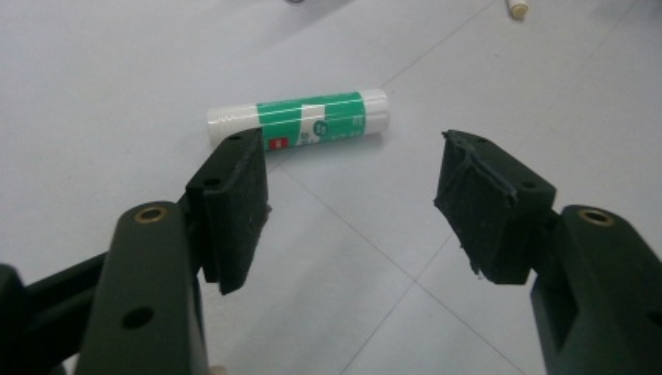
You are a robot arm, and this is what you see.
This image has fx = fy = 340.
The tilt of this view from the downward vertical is 33 deg.
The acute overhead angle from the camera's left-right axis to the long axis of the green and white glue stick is 12 deg.
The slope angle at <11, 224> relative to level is 0 deg.
